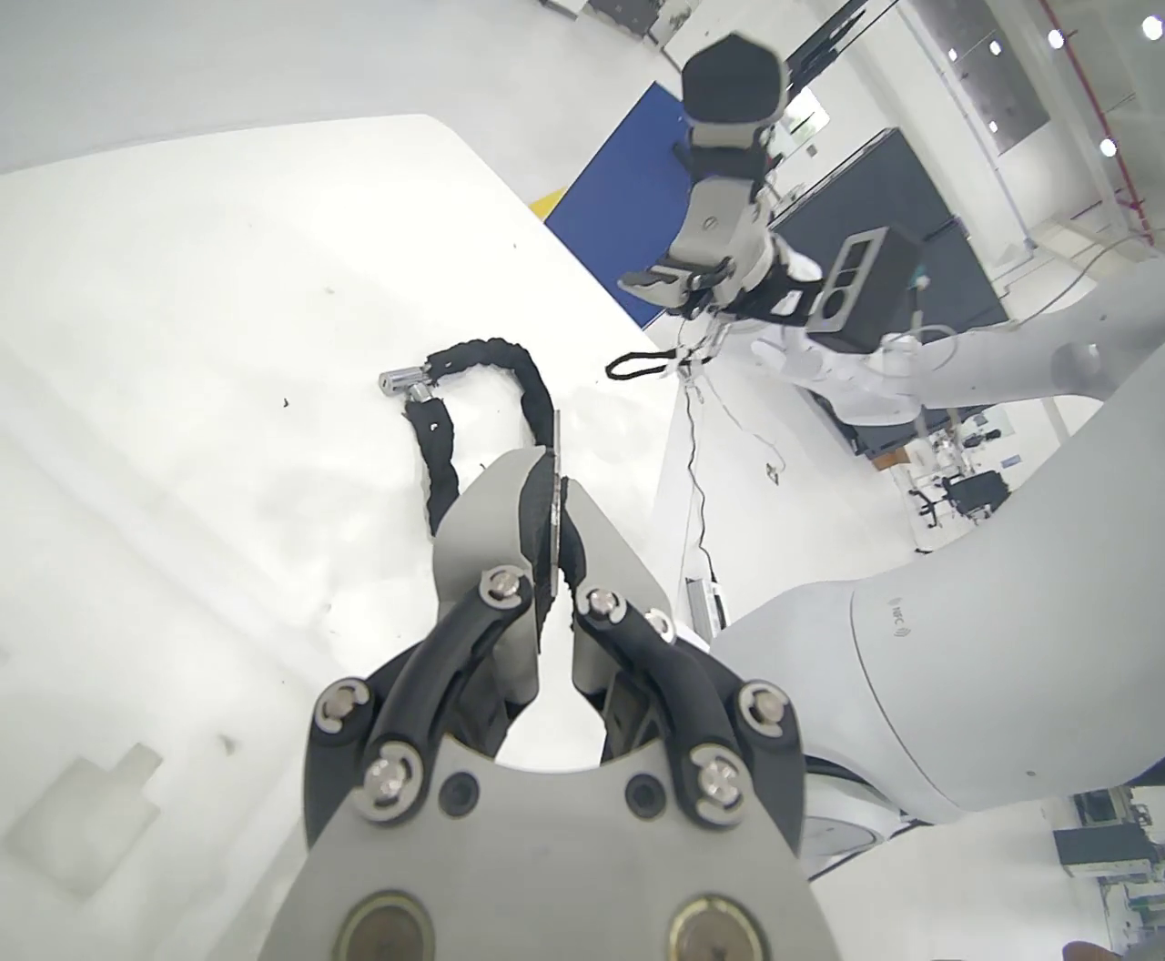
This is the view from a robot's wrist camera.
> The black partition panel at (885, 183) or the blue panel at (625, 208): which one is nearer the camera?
The blue panel.
